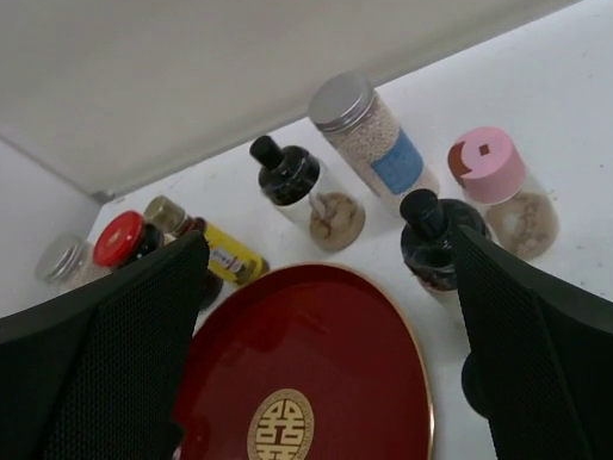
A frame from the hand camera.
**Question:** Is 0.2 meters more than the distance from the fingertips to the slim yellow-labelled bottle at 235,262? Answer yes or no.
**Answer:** No.

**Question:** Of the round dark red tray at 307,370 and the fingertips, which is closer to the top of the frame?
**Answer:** The fingertips.

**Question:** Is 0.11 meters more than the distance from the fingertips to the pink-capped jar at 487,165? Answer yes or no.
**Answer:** No.

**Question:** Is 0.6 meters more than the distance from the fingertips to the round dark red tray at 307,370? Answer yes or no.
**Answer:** Yes.

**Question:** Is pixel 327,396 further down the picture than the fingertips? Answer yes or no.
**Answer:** Yes.

